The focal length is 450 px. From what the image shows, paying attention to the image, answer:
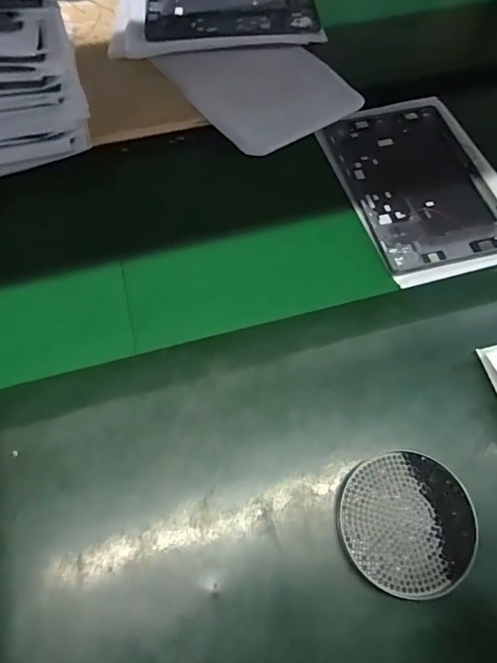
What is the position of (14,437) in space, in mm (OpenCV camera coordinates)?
(-214, 97, 429)

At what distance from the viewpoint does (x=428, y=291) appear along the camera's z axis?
1.618 feet

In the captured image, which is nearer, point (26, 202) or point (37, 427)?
point (37, 427)

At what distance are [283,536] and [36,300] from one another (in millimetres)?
383

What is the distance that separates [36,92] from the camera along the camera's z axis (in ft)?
1.621

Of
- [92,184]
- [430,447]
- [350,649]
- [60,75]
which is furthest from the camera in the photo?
[92,184]

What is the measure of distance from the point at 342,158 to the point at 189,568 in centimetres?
49.9

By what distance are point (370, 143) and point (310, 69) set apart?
147 millimetres

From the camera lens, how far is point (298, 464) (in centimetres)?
42.0

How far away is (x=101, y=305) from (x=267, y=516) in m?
0.305

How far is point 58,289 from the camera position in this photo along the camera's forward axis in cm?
54.5

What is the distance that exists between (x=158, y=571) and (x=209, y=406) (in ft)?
0.478

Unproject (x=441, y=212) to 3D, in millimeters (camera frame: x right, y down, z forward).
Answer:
(234, -144, 539)

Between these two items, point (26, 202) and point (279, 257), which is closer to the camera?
point (279, 257)

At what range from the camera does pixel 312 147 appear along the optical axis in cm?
58.9

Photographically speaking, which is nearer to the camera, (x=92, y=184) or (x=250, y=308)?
(x=250, y=308)

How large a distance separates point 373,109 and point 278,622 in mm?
615

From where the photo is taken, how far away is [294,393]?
449 mm

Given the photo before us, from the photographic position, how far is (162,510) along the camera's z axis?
406mm

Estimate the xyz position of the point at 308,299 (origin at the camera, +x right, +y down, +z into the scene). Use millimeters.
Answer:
(73, -39, 538)

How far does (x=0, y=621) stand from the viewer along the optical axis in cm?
37.1

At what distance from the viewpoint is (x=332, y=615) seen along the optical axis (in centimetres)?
36.8

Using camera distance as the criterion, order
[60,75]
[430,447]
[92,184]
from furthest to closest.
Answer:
[92,184] → [60,75] → [430,447]
